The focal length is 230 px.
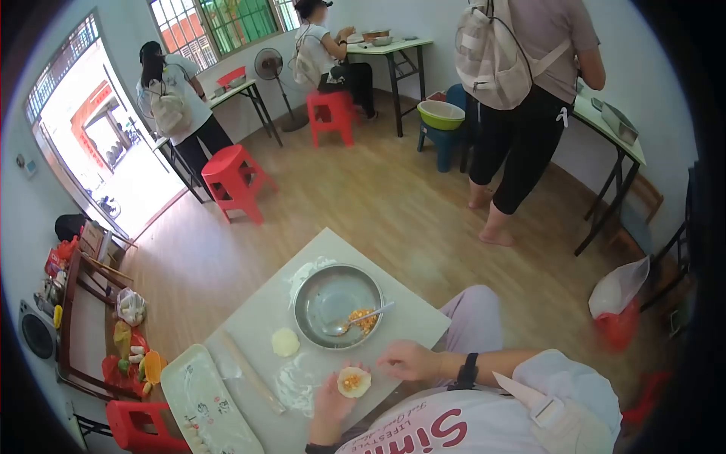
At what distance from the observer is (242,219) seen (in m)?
1.452

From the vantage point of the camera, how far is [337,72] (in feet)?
4.288

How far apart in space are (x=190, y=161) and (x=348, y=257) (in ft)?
4.437

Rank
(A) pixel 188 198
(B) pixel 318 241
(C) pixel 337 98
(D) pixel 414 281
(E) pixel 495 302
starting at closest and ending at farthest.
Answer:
(E) pixel 495 302, (B) pixel 318 241, (D) pixel 414 281, (C) pixel 337 98, (A) pixel 188 198

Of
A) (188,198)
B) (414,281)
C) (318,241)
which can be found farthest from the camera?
(188,198)

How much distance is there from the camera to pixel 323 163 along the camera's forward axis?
65.95 inches

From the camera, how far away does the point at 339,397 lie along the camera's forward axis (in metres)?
0.368

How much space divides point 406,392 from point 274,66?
237.2 centimetres

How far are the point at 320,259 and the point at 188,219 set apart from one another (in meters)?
1.622

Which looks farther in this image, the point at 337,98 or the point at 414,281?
the point at 337,98

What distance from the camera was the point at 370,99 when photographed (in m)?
1.756

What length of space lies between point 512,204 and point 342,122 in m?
1.265

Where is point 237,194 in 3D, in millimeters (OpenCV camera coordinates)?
(-715, -162, 1342)

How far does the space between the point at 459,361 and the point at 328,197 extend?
1.213m

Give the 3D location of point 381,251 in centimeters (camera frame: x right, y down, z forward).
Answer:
(15.8, 15.8, 115.5)

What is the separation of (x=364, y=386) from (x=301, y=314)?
22.2 cm

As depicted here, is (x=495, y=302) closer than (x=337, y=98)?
Yes

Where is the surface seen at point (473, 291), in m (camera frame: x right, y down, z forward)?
(0.326, 0.190, 0.534)

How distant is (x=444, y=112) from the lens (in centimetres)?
131.1

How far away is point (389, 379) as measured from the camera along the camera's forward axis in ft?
1.343

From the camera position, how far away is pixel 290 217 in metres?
1.396

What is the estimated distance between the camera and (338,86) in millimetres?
1460
